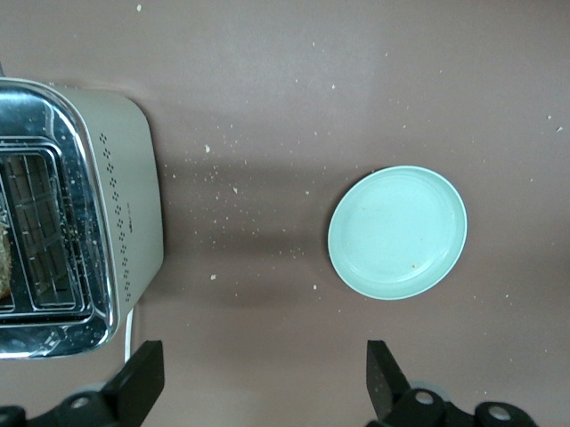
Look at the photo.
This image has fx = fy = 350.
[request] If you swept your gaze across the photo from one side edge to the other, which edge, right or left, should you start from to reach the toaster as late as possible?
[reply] Right.
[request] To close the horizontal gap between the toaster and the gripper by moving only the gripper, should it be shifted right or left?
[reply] Left.
